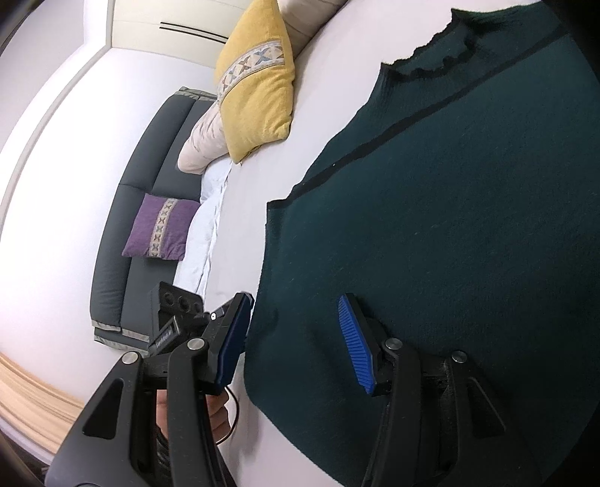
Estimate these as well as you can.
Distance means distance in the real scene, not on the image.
the spot at 158,177 distance from the spot at 240,263: 129.4 cm
the spot at 166,208 distance from the spot at 376,61: 128.0 cm
the spot at 369,85 distance from the spot at 327,80: 14.6 cm
farther-by the spot at 327,80 vs the spot at 369,85: 10.9 cm
the spot at 376,61 depth: 20.8 cm
extra camera distance the spot at 153,136 compared to the spot at 166,208: 20.3 cm
camera range to the spot at 240,263: 47.1 cm
